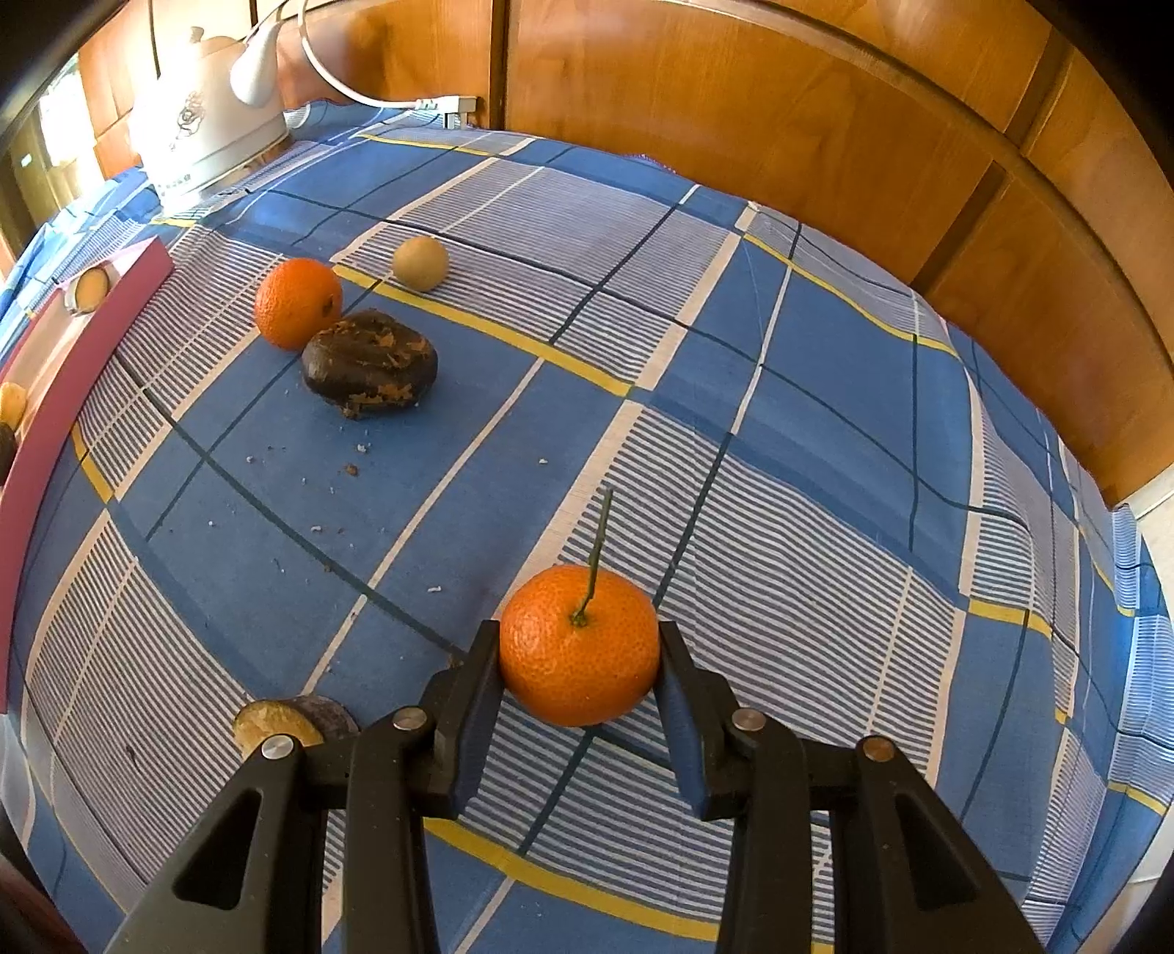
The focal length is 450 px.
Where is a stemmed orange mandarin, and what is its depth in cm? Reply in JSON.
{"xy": [580, 643], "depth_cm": 9.3}
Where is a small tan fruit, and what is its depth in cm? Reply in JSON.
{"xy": [420, 263], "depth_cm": 16.4}
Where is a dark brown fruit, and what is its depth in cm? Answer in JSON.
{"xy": [369, 364], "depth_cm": 12.5}
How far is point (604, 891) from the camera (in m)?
0.094
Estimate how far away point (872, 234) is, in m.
0.238
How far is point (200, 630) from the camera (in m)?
0.108
